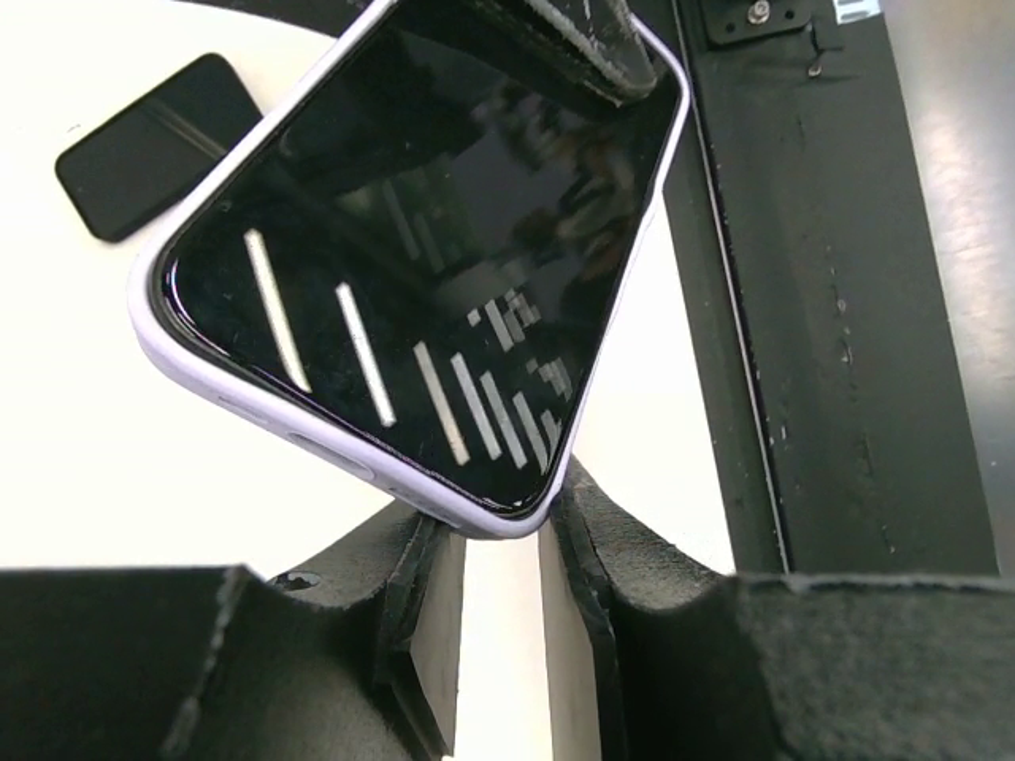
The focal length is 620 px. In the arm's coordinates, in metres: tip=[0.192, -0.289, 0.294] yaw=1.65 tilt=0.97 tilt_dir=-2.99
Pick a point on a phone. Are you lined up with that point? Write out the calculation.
Phone: at (386, 284)
Going straight down, the gripper lands at: (508, 461)
Error right in the picture ≈ -0.015 m
Error up in the picture ≈ 0.031 m
Picture right, in the arm's axes = (cos(yaw), sin(yaw)) = (cos(1.65), sin(1.65)) = (-0.079, 0.997)
Picture up, in the arm's axes = (-sin(yaw), cos(yaw)) = (-0.997, -0.079)
Move = error right × picture right + error up × picture up = -0.015 × (-0.079, 0.997) + 0.031 × (-0.997, -0.079) = (-0.030, -0.017) m
Goal = tip + move = (0.192, -0.289) + (-0.030, -0.017) = (0.162, -0.306) m
Length of the move = √((-0.030)² + (-0.017)²) = 0.034 m
Lined up (within 0.02 m)? 0.034 ≥ 0.02, so no
